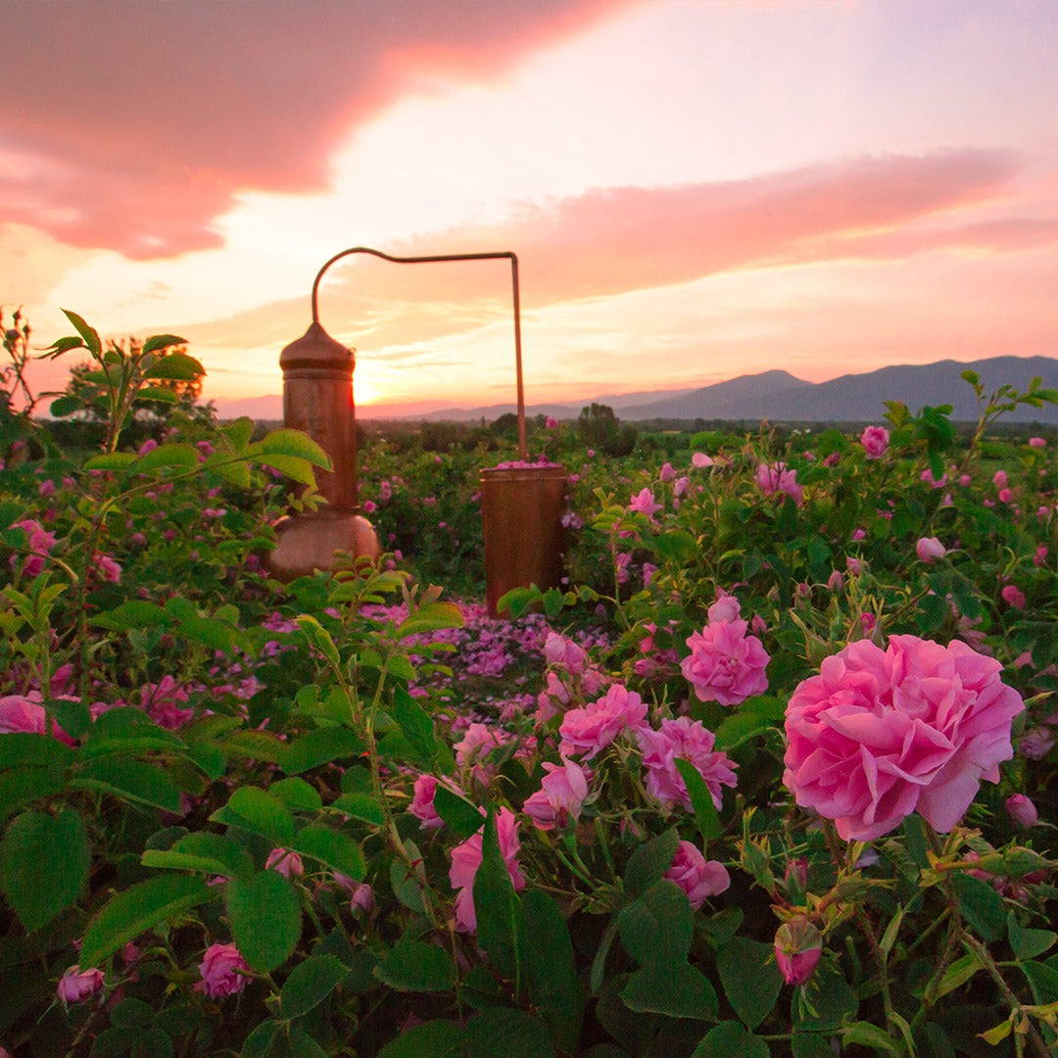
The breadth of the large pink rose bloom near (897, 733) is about 0.076 m.
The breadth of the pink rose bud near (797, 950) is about 0.014 m.
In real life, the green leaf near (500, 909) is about 0.059 m long.
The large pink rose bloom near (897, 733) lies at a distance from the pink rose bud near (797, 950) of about 0.073 m.
